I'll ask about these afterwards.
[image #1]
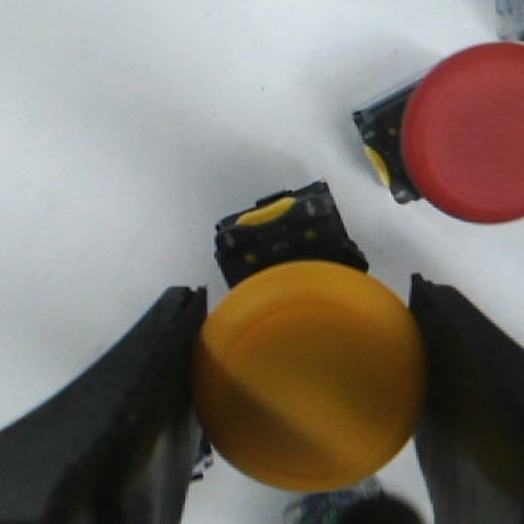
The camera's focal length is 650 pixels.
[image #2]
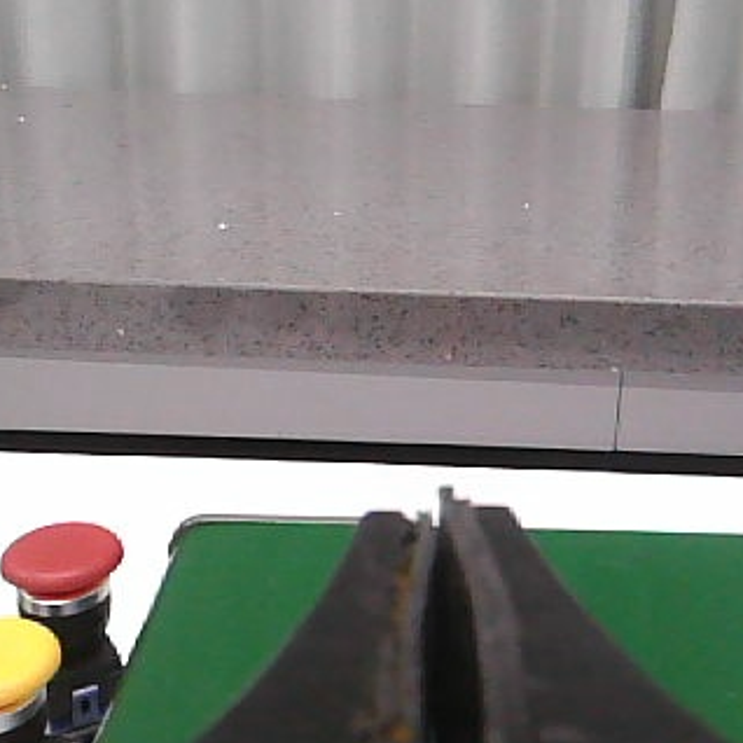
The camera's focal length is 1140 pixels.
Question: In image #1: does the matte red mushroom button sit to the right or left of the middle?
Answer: right

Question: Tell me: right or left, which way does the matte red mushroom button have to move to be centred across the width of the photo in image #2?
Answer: right

